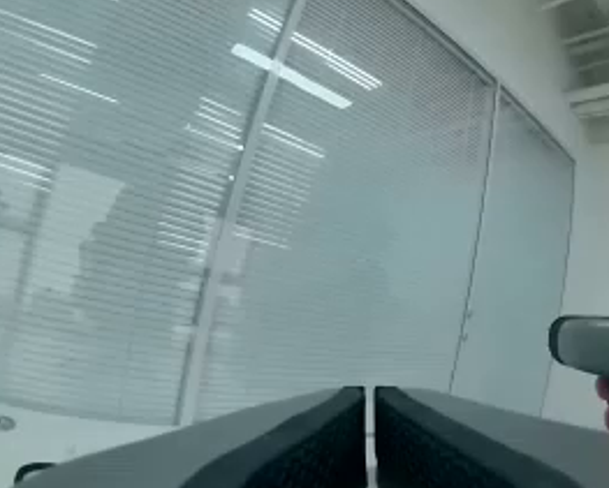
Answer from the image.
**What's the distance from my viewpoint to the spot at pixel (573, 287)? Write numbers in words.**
One hundred eighty-one centimetres.

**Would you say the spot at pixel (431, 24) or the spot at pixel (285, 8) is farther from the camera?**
The spot at pixel (431, 24).

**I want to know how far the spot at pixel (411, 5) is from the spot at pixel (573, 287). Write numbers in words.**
One hundred ninety-one centimetres.

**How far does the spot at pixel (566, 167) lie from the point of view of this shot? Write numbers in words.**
One hundred eighty centimetres.

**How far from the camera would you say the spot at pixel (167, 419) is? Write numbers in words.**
Ninety-one centimetres.

